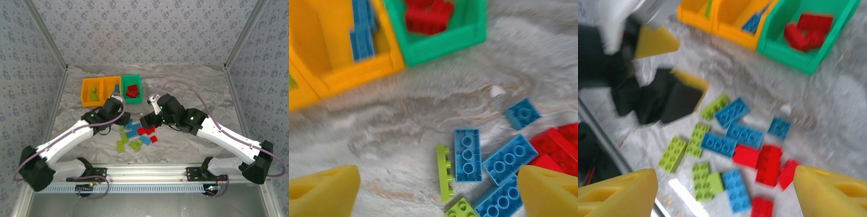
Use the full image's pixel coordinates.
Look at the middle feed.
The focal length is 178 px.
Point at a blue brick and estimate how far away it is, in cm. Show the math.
Pixel: (466, 154)
Opposite edges: (466, 129), (468, 182)
Size in the image = sqrt((468 - 466)^2 + (182 - 129)^2) = 53 px
Physical size: about 6.3 cm
Depth = focal length * physical size / size in the image = 178 * 6.3 / 53 = 21.2 cm
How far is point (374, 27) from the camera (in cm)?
27.2
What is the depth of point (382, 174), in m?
0.23
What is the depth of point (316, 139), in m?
0.25
